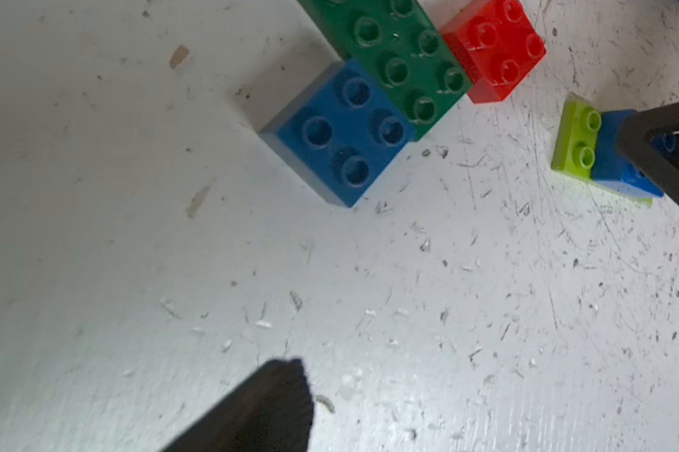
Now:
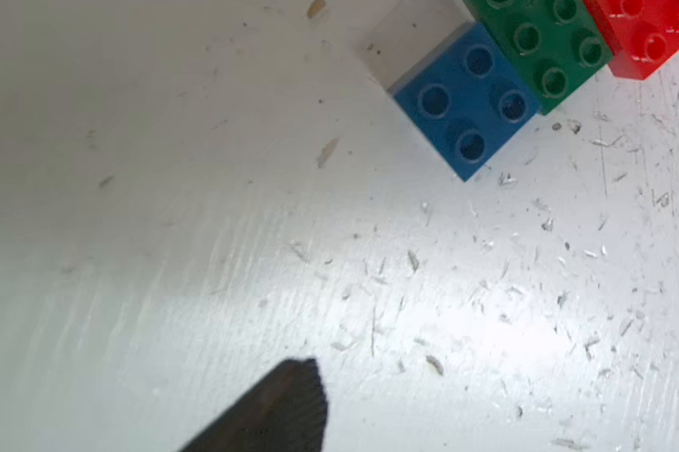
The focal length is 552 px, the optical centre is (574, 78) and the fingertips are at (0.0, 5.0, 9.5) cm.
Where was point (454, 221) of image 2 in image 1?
[335, 254]
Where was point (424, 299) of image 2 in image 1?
[309, 338]
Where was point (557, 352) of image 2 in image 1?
[445, 367]
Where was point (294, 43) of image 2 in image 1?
[156, 93]
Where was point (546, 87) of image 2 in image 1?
[417, 114]
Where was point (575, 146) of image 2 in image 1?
[444, 169]
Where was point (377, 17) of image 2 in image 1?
[245, 62]
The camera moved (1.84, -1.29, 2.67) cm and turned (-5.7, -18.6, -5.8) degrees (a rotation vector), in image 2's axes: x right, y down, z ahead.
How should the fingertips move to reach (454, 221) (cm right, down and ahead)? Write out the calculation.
Same point in image 1: (335, 254)
Lens distortion: small
Corrected for the turn = (335, 254) rotated by (5.7, 18.6, 5.8) degrees = (519, 169)
Disparity in x = 519 − 454 = 65 px
Pixels from centre = 519 − 574 = -55 px
Depth = (focal length × move right − pixels from centre × move ahead) ÷ disparity = (552 × 1.84 − (-55) × 2.67) ÷ 65 = (1015.68 − (-146.85)) ÷ 65 = 1162.53 ÷ 65 = 17.9 cm
Right of the camera ≈ -3.9 cm
Down from the camera ≈ 4.4 cm
Offset = (right, down, depth) − fingertips = (-3.9, 4.4, 17.9) − (0.0, 5.0, 9.5) = (-3.9, -0.6, 8.4) cm
Would the fingertips close on that exact spot? no
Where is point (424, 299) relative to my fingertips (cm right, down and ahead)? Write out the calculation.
Same point in image 1: (309, 338)
Lens distortion: small
Corrected for the turn = (309, 338) rotated by (5.7, 18.6, 5.8) degrees = (493, 237)
Disparity in x = 493 − 424 = 69 px
Pixels from centre = 493 − 574 = -81 px
Depth = (focal length × move right − pixels from centre × move ahead) ÷ disparity = (552 × 1.84 − (-81) × 2.67) ÷ 69 = (1015.68 − (-216.27)) ÷ 69 = 1231.95 ÷ 69 = 17.9 cm
Right of the camera ≈ -4.9 cm
Down from the camera ≈ 6.8 cm
Offset = (right, down, depth) − fingertips = (-4.9, 6.8, 17.9) − (0.0, 5.0, 9.5) = (-4.9, 1.8, 8.4) cm
Would the fingertips close on that exact spot? no
